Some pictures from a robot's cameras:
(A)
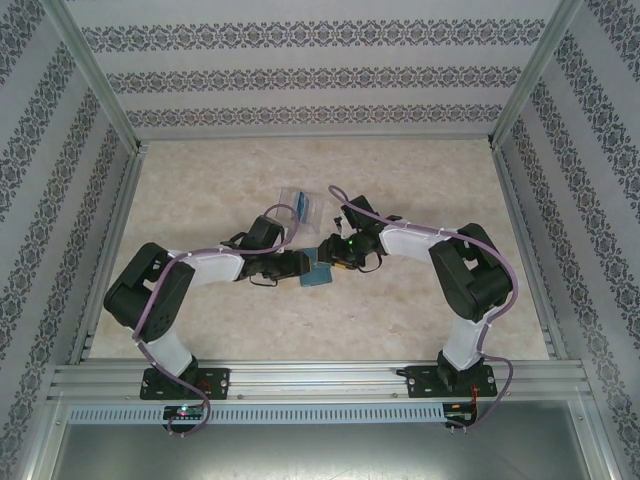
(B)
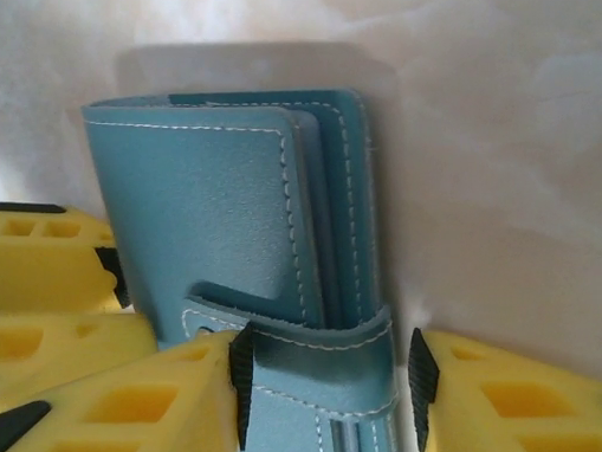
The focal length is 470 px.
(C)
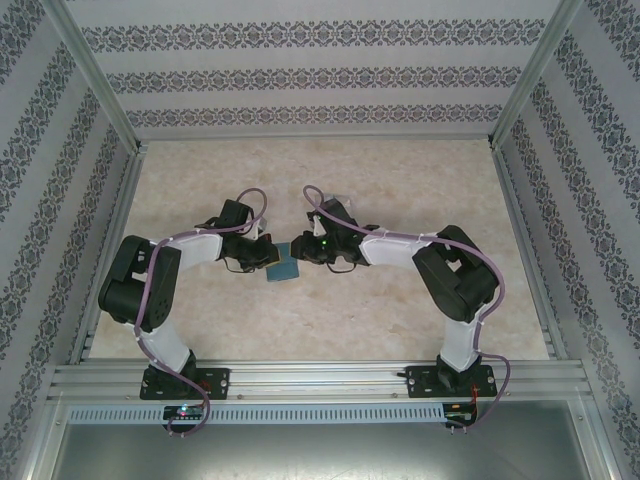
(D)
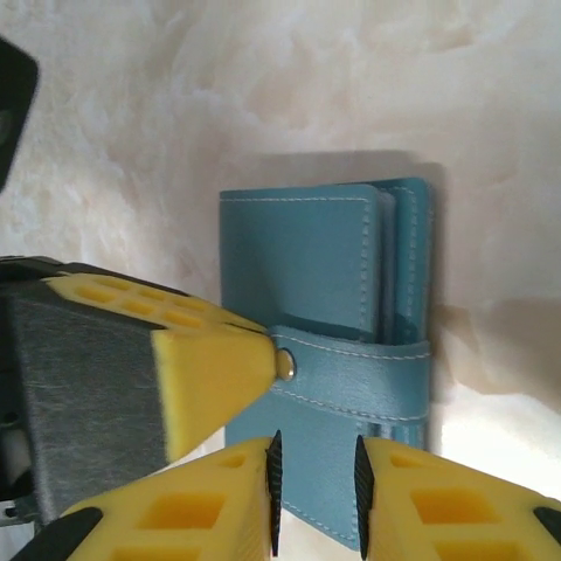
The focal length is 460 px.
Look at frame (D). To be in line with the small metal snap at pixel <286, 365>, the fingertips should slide 0.4 inches left.
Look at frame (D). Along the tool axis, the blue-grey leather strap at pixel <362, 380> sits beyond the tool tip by 1.1 inches.
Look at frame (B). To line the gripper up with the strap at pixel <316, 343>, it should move 0.1 inches left and 0.2 inches up.
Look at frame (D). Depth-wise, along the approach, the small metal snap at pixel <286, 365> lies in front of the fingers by 1.7 inches.
